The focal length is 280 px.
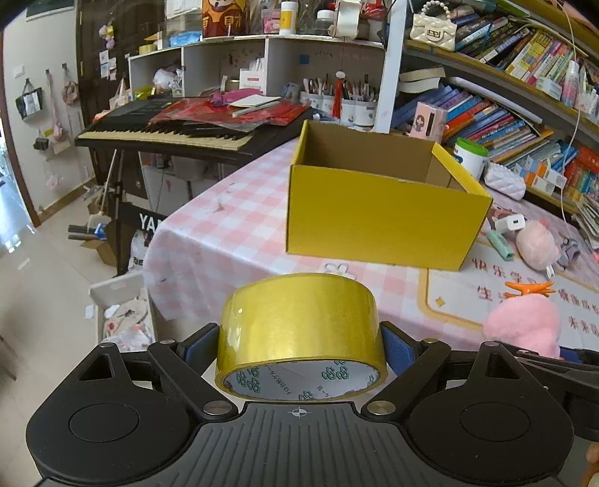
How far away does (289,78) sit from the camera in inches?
36.50

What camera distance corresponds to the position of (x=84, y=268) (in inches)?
51.28

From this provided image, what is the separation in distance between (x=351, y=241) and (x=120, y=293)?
3.872 ft

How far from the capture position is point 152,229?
43.31 inches

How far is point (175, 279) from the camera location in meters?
0.45

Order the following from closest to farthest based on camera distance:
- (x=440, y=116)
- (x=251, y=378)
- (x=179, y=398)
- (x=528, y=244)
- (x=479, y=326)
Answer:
1. (x=179, y=398)
2. (x=251, y=378)
3. (x=479, y=326)
4. (x=528, y=244)
5. (x=440, y=116)

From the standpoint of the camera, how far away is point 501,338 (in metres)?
0.16

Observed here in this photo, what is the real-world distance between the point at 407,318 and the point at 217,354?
0.23m

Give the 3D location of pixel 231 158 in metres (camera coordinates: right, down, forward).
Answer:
(-0.166, -0.239, 0.623)

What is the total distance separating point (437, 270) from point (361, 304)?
11.00 inches

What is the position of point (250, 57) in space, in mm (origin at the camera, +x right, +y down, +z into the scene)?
(-227, -891, 990)

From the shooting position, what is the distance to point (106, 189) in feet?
3.85

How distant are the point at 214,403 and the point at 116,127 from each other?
1.15m

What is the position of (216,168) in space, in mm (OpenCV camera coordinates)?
(-371, -395, 1145)

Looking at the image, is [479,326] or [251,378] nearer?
[251,378]

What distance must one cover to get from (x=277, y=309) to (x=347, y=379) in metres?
0.07

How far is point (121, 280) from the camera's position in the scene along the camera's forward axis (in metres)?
1.06

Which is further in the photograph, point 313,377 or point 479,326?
point 479,326

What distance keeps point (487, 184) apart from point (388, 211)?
1.794ft

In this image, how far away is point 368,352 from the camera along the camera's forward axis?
0.364ft

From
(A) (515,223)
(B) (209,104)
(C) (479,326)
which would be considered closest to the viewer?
(C) (479,326)

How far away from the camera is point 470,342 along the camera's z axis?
270mm

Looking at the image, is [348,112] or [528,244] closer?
[528,244]
